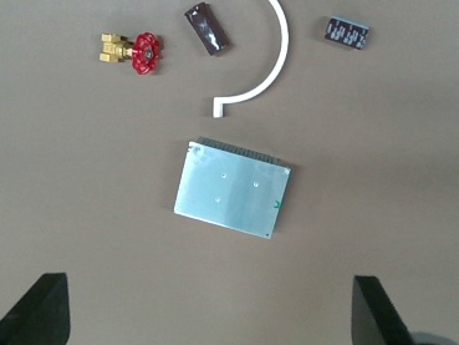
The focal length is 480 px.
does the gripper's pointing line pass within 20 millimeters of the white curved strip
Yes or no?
no
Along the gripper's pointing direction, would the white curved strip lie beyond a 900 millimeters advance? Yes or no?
no
